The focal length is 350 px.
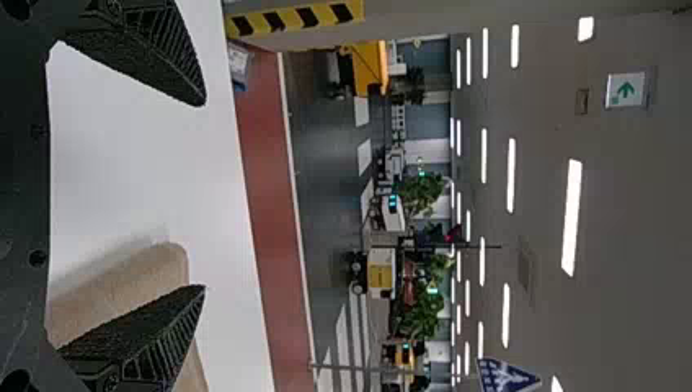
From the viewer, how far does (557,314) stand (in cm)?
419.5

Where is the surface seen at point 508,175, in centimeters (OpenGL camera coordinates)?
(293.1, 34.2, -637.1)

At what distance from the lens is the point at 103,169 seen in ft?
0.88

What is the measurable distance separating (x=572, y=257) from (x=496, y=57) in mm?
4749

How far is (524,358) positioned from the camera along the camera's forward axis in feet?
18.00

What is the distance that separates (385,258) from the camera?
5.50 m

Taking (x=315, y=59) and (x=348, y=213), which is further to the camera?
(x=348, y=213)

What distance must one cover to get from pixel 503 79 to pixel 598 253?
168.21 inches

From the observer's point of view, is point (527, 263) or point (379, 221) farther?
point (379, 221)

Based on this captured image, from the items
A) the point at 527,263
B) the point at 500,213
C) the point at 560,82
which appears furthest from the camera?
the point at 500,213

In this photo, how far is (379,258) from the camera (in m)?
5.50

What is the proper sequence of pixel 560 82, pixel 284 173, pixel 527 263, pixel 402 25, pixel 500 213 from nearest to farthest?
pixel 402 25
pixel 284 173
pixel 560 82
pixel 527 263
pixel 500 213

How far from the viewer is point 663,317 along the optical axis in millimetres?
2397

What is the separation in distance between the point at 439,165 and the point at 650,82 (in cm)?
776.2

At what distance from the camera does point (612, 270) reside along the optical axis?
9.832 ft

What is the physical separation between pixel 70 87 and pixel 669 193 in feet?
10.25

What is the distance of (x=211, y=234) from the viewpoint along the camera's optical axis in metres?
0.40

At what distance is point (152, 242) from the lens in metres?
0.32

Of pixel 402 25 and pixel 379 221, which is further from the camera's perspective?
pixel 379 221

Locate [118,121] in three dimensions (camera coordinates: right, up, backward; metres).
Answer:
(-0.182, 0.058, -0.280)

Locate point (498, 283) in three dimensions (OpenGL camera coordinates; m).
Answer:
(3.107, -1.813, -7.180)

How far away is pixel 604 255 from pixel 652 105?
4.459 ft

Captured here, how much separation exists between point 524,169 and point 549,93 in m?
1.36
